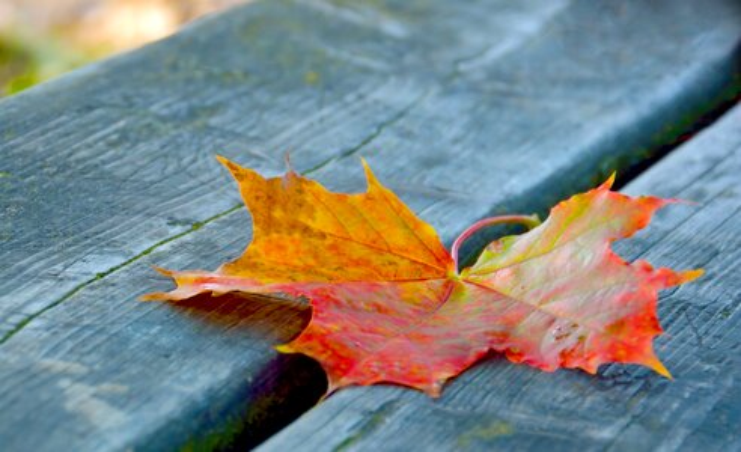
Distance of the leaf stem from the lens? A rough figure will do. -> 386 millimetres
